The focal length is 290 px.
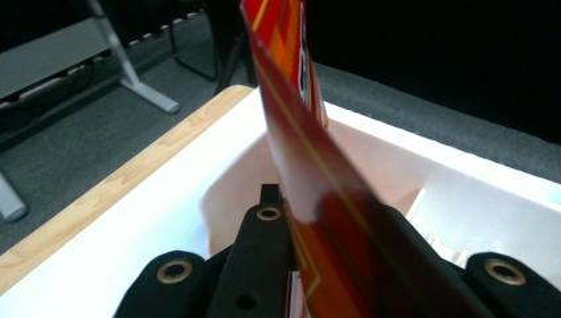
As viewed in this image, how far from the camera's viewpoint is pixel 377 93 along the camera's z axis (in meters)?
1.326

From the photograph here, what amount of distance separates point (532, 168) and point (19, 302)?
129.0cm

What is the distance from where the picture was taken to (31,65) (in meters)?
1.289

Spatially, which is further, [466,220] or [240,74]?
[240,74]

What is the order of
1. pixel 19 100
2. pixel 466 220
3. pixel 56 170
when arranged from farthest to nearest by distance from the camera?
pixel 19 100, pixel 56 170, pixel 466 220

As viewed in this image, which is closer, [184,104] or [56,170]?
[56,170]

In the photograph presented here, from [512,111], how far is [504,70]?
0.162 meters

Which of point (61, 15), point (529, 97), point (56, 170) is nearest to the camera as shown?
point (529, 97)

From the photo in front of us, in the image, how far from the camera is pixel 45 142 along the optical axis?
4.456 ft

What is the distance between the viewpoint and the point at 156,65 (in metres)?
1.771

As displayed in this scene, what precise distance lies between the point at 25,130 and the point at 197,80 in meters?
0.888

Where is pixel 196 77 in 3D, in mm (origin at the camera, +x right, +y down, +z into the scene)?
(-482, -468, 1642)

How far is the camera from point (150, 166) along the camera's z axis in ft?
1.204

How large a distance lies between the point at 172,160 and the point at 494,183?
0.313 meters

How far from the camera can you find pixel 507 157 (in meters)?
1.002

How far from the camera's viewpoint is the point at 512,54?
894 millimetres

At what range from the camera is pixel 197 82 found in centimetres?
160.5

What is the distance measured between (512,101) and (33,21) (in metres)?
2.072

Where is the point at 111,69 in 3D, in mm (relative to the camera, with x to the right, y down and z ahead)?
(-1048, -557, 1771)

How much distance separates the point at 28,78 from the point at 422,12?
1679 millimetres

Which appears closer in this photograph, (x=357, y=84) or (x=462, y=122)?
(x=462, y=122)

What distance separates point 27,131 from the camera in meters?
1.426

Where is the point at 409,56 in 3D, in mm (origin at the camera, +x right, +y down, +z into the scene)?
(504, -402, 1117)
